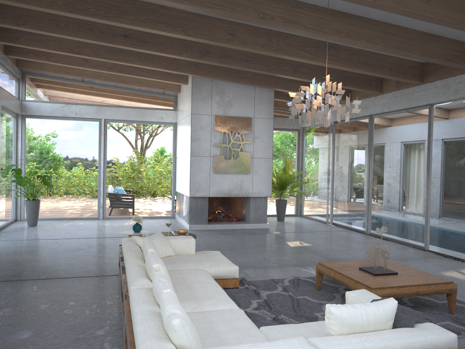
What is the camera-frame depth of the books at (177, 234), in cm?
624.9
